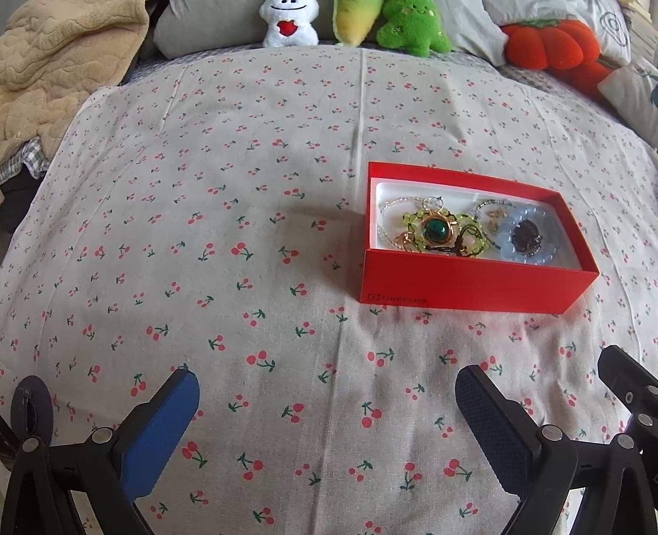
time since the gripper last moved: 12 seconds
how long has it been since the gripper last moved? it's been 12 seconds since the gripper last moved.
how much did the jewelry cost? i can't tell the price of the jewelry from a photo.
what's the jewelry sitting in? an open red box
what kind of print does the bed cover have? it has little red cherries with green stems and leaves on a white background.
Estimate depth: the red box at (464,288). 7.5 in
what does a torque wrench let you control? it lets you control how tightly you turn a bolt or nut.
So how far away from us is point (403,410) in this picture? 6.8 in
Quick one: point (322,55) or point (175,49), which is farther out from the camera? Point (175,49)
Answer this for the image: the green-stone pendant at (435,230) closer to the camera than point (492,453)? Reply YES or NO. NO
